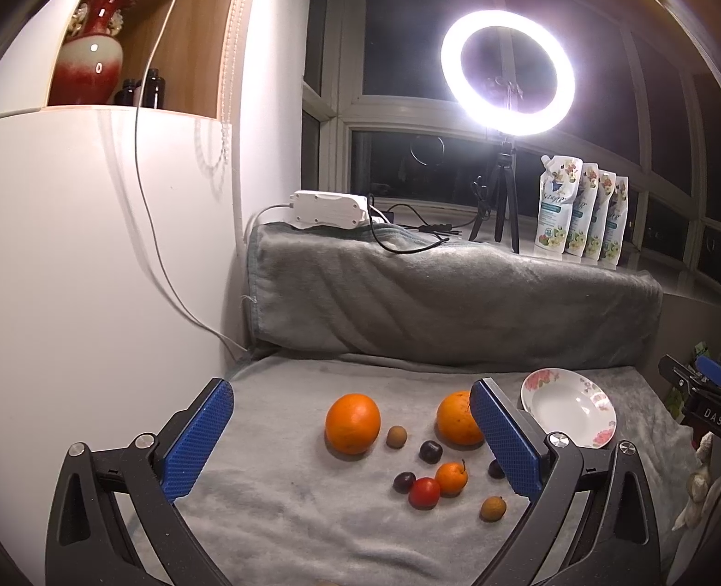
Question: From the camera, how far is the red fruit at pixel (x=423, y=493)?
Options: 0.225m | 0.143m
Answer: 0.225m

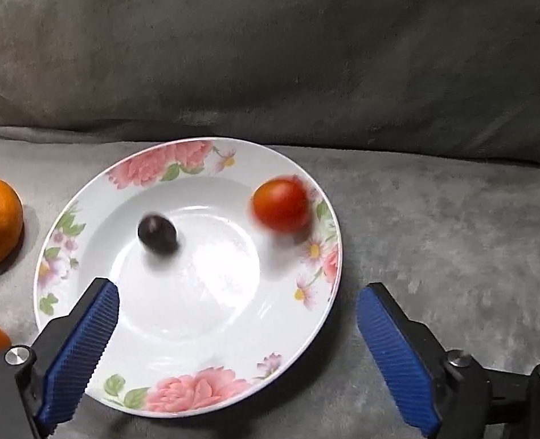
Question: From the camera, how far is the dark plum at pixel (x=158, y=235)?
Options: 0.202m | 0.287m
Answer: 0.202m

